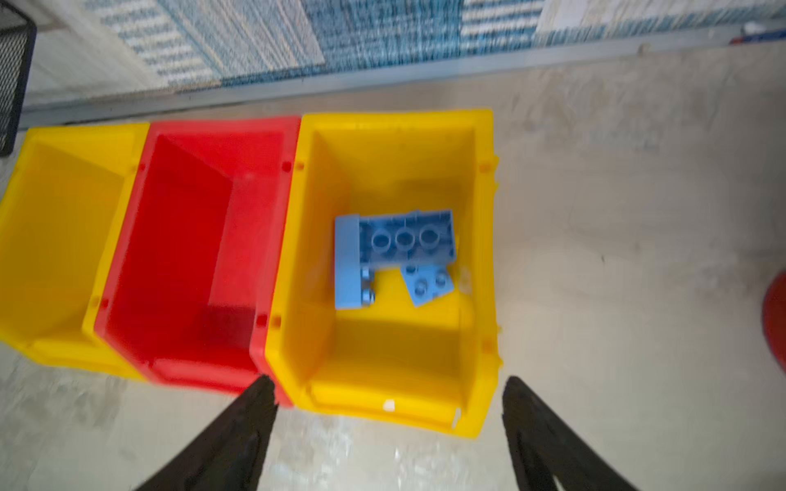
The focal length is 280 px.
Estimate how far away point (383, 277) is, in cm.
22.4
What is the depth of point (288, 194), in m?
0.17
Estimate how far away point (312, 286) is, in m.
0.18
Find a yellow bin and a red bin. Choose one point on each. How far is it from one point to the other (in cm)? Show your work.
Yellow bin: pixel (394, 362), depth: about 20.9 cm
Red bin: pixel (184, 311), depth: about 22.5 cm
Difference across the image: about 17.4 cm
Depth difference = 22.5 - 20.9 = 1.6 cm
Total distance = sqrt(difference across the image^2 + depth difference^2) = sqrt(17.4^2 + 1.6^2) = 17.5 cm
